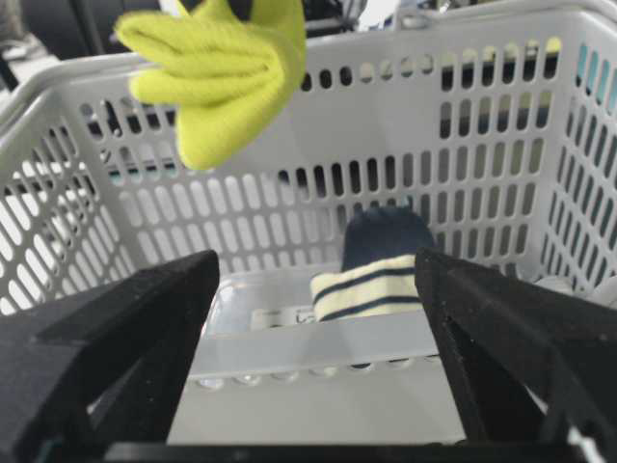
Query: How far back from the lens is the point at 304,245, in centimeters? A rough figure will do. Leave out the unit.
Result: 52
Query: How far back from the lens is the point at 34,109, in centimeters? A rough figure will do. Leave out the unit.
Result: 42
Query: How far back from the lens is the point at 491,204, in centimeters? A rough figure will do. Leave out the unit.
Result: 53
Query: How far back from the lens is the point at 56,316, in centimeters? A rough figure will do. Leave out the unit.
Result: 10
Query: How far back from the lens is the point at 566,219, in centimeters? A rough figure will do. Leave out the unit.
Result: 47
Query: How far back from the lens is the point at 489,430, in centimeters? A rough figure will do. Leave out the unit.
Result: 12
